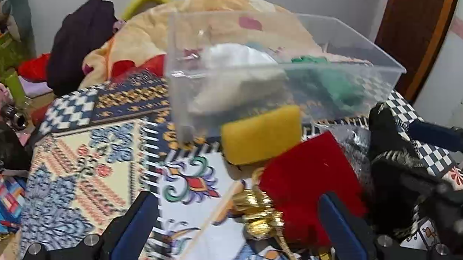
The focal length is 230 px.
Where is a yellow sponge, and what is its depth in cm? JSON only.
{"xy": [261, 135], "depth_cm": 17.1}
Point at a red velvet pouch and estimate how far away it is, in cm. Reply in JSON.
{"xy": [307, 185], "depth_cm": 14.4}
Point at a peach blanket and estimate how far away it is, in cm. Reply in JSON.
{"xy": [222, 6], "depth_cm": 71.7}
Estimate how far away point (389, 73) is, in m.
0.200
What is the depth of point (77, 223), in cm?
13.9
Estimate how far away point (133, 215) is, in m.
0.083
